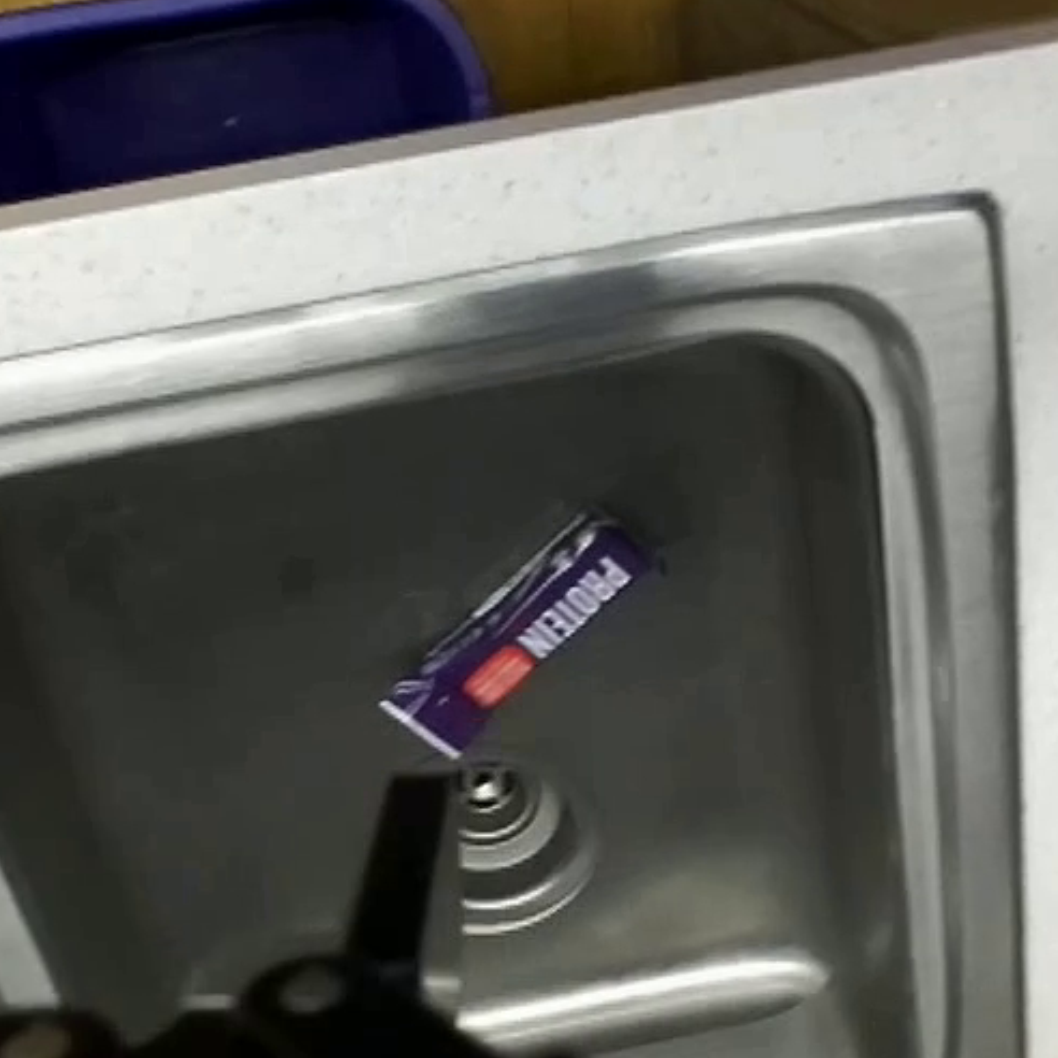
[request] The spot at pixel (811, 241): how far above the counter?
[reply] 0 mm.
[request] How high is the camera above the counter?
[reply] 509 mm.
